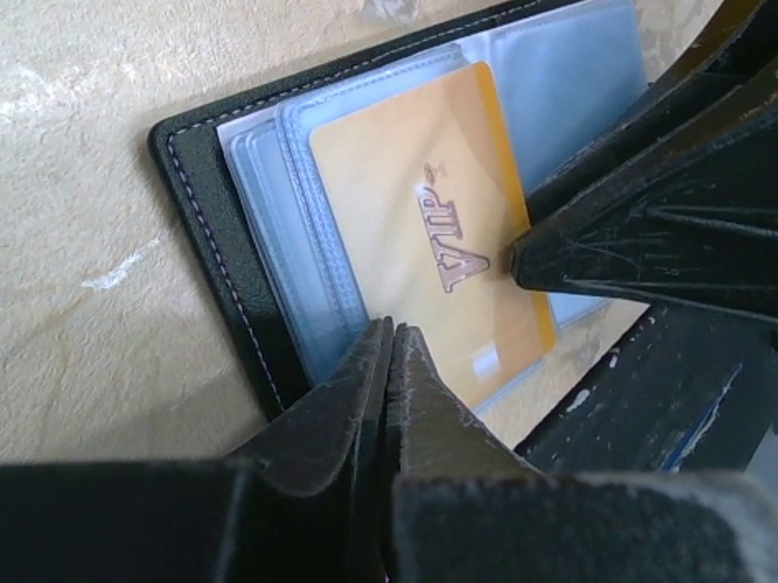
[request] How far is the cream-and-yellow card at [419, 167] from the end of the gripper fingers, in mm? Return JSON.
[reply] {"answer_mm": 41}
